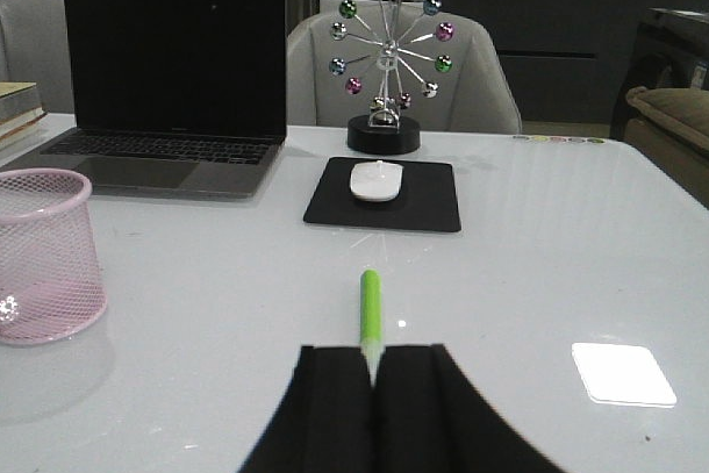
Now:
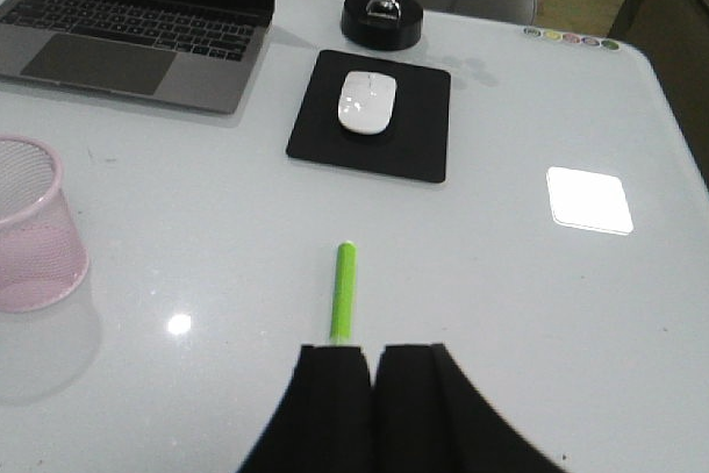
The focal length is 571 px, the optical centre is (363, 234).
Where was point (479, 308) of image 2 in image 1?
[516, 321]
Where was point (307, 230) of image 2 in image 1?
[327, 272]
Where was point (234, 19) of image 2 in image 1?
[250, 141]
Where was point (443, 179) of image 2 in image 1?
[459, 230]
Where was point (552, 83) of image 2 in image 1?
[549, 166]
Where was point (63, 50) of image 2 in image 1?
[96, 166]
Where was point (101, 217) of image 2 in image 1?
[122, 273]
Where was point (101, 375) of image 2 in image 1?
[112, 393]
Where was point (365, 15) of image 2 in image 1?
[368, 127]
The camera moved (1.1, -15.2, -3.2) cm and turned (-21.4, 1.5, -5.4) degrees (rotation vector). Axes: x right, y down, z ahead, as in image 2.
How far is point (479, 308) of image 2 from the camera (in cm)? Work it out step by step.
In image 1: (516, 321)
Lens distortion: small
Corrected for the turn = (516, 321) rotated by (21.4, -1.5, 5.4) degrees = (503, 119)
Parallax in y = 119 - 308 = -189 px
Pixels from centre = 119 - 234 = -115 px
Depth = (focal length × move down - pixels from centre × move ahead) / parallax = (571 × (-15.2) - (-115) × (-3.2)) / (-189) = (-8679.2 - 368) / (-189) = -9047.2 / (-189) = 47.9 cm
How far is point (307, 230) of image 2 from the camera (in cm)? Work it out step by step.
In image 1: (327, 272)
Lens distortion: small
Corrected for the turn = (327, 272) rotated by (21.4, -1.5, 5.4) degrees = (317, 49)
Parallax in y = 49 - 230 = -181 px
Pixels from centre = 49 - 234 = -185 px
Depth = (focal length × move down - pixels from centre × move ahead) / parallax = (571 × (-15.2) - (-185) × (-3.2)) / (-181) = (-8679.2 - 592) / (-181) = -9271.2 / (-181) = 51.2 cm
